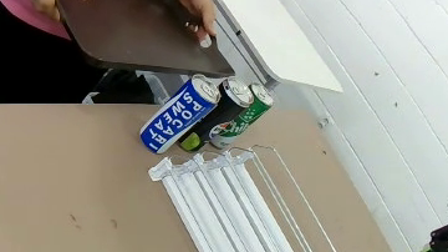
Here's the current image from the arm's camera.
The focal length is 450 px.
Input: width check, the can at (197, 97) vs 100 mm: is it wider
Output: No.
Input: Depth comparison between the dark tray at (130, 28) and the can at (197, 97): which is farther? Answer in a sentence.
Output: When the dark tray at (130, 28) and the can at (197, 97) are compared by camera distance, the farther is the dark tray.
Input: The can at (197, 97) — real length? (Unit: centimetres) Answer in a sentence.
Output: Taking its longest dimension, the can at (197, 97) measures about 13.3 cm.
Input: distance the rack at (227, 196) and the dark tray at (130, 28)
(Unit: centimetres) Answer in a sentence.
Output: distance from the rack at (227, 196) to the dark tray at (130, 28) is roughly 35.0 cm
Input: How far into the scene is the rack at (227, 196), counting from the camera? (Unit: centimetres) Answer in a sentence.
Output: Relative to the camera, the rack at (227, 196) sits at a depth of 73.3 cm.
